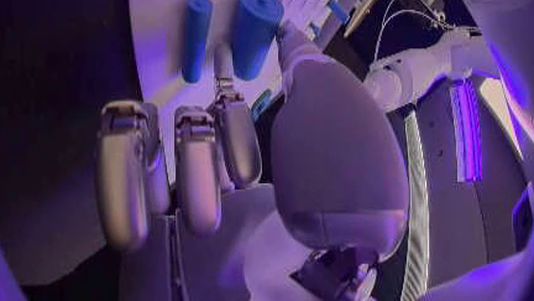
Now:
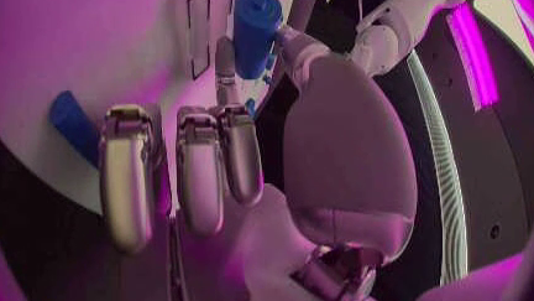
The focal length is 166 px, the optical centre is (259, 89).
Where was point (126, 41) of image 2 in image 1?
out of view
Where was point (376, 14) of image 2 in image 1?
[389, 60]
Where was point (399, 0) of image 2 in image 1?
[411, 56]
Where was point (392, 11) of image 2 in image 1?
[402, 63]
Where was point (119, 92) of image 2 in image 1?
[218, 21]
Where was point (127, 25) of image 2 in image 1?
out of view
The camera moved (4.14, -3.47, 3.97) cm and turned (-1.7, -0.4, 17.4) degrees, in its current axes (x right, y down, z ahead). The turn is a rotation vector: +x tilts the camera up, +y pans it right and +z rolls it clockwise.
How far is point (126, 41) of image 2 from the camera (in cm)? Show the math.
Match in image 1: out of view, so can't triangulate
Depth ≈ 7.1 cm
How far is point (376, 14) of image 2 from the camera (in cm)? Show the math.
Match in image 1: (389, 60)
Lens distortion: too large to triangulate
Depth ≈ 29.9 cm
